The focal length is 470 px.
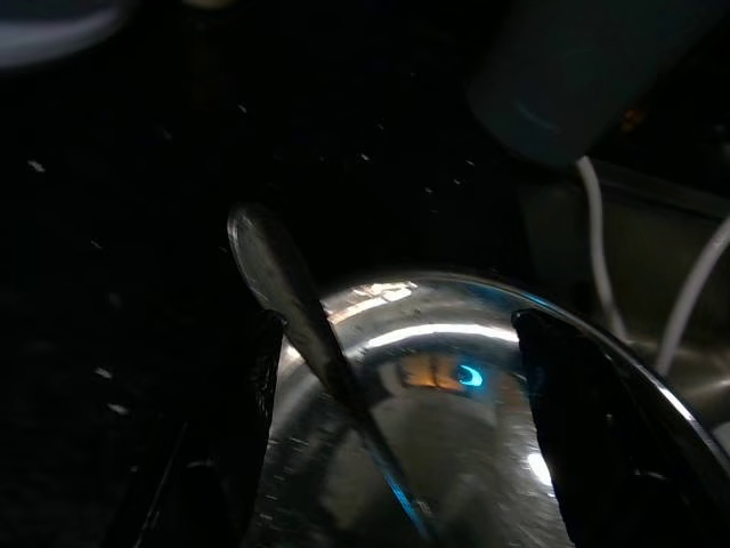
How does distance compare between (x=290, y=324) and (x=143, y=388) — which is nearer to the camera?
(x=290, y=324)

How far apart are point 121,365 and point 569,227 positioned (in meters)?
0.330

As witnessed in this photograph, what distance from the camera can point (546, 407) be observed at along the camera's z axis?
0.292ft

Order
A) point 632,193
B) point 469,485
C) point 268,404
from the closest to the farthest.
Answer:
point 268,404, point 469,485, point 632,193

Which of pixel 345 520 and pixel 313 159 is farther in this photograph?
pixel 313 159

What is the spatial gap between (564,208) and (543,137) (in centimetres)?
6.8

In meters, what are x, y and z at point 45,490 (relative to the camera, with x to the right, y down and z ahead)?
(-0.110, 0.075, 0.157)

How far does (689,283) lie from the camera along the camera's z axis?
35.6 centimetres

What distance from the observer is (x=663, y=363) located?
0.353m

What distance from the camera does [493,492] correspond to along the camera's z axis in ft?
0.500

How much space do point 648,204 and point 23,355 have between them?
0.466 metres

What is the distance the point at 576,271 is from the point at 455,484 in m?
0.253

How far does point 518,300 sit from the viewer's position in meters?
0.172

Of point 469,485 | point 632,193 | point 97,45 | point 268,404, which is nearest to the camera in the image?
point 268,404

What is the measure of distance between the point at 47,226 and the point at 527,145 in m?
0.312

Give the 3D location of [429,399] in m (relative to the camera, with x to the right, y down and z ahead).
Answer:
(0.023, 0.047, 0.169)

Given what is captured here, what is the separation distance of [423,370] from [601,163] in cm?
33.9

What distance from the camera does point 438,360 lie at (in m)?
0.173

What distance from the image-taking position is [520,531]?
0.476 ft

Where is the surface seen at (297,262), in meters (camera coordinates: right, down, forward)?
(-0.017, -0.002, 0.115)

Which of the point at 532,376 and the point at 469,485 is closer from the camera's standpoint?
the point at 532,376

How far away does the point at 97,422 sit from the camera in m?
0.172

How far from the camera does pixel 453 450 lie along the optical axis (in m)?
0.160
